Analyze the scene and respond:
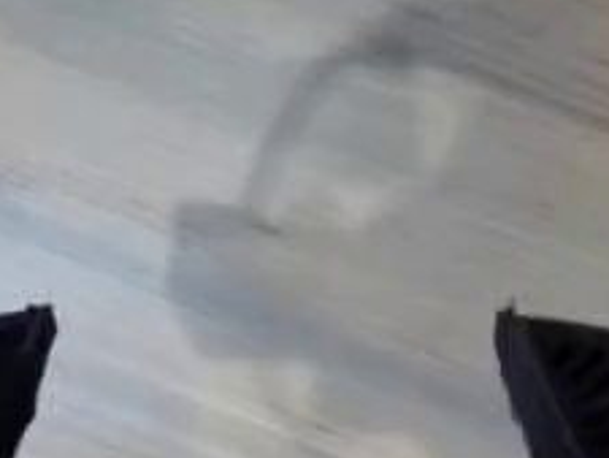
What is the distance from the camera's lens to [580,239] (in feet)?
1.136

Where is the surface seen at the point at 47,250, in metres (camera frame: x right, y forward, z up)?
(-0.097, 0.368, -0.008)

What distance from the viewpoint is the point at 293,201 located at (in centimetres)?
35.5

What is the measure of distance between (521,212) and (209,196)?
110 millimetres

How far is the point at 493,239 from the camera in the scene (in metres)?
0.349

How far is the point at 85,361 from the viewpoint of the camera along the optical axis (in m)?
0.374

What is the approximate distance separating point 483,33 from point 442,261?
0.080m

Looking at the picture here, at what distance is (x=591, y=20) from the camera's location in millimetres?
334

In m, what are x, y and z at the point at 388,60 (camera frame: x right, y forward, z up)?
(0.029, 0.343, 0.058)

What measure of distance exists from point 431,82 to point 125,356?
0.151m

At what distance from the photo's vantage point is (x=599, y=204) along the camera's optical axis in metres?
0.344

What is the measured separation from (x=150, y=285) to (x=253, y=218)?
0.047m

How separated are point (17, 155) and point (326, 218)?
0.382ft

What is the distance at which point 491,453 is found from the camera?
0.363 meters

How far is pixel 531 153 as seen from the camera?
34.3 cm

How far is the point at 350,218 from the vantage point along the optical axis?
1.160 feet

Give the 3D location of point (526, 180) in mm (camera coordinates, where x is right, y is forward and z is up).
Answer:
(76, 345, 17)

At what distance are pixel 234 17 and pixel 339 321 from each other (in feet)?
0.375
